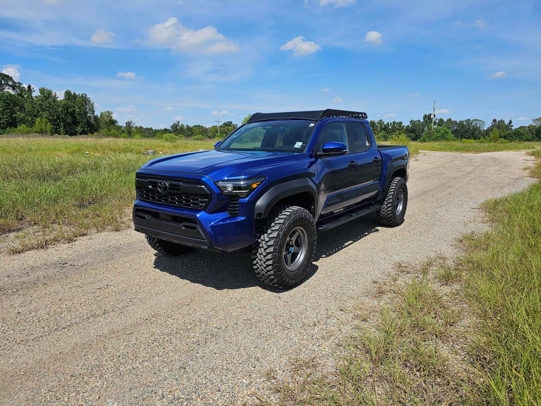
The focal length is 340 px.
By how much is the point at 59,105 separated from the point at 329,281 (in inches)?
3584

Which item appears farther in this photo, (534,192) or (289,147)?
(534,192)

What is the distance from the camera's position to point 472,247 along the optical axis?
4.88m

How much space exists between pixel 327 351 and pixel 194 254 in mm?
2696

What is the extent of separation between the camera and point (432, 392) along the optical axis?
85.7 inches

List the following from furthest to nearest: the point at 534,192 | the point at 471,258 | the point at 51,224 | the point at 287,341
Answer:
the point at 534,192
the point at 51,224
the point at 471,258
the point at 287,341

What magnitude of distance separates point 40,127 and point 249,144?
254 ft

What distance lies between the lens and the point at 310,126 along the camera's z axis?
4.66 meters

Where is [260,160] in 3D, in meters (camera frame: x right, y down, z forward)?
(-0.11, -0.47, 3.73)

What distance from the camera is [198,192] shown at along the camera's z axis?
3390 mm

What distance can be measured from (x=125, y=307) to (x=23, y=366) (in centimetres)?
97

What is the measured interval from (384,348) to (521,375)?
0.83m

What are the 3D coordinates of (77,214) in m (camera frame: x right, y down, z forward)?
(-3.53, 0.22, 6.24)

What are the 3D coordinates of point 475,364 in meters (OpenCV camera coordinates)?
(1.44, 1.13, 2.40)

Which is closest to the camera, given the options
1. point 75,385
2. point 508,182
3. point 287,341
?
point 75,385

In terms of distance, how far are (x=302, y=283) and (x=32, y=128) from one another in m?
81.7

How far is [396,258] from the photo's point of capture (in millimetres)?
4759

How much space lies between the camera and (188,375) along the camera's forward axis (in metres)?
2.48

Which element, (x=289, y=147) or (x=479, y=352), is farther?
(x=289, y=147)

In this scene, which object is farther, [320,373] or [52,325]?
[52,325]

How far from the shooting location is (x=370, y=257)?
4825 millimetres

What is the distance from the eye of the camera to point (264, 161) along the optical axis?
374 centimetres

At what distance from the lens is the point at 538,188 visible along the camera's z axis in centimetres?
865
